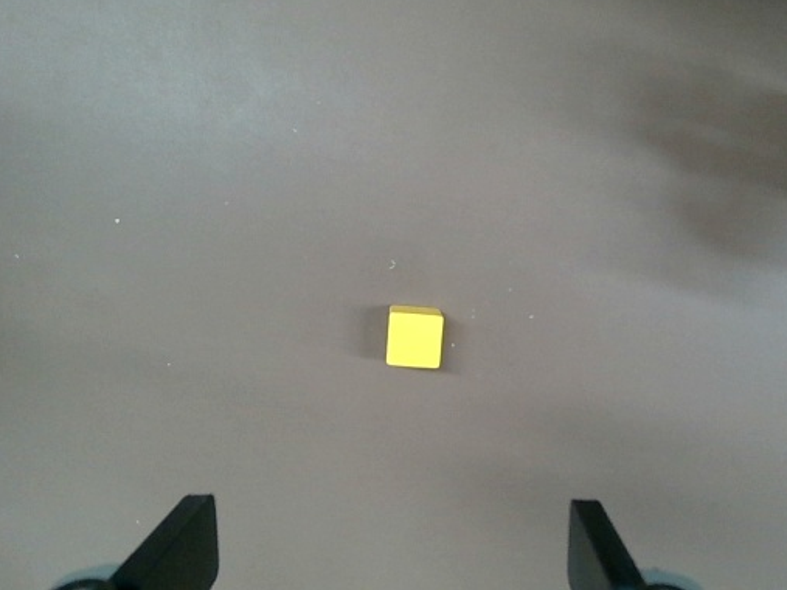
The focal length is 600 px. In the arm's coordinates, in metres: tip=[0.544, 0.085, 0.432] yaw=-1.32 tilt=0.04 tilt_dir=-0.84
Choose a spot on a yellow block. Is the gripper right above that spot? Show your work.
Yellow block: at (415, 331)
Going straight down, the gripper lands at: (408, 320)
Gap right in the image ≈ 0.006 m
Gap up in the image ≈ -0.011 m
Image right, in the arm's axes = (cos(yaw), sin(yaw)) = (cos(-1.32), sin(-1.32)) = (0.248, -0.969)
Image up, in the arm's axes = (-sin(yaw), cos(yaw)) = (0.969, 0.248)
Move = gap right × image right + gap up × image up = 0.006 × (0.248, -0.969) + (-0.011) × (0.969, 0.248) = (-0.009, -0.009) m
Target = tip + move = (0.544, 0.085) + (-0.009, -0.009) = (0.535, 0.076) m
Length of the move = √((-0.009)² + (-0.009)²) = 0.013 m
Lined up (within 0.02 m)? 0.013 < 0.02, so yes
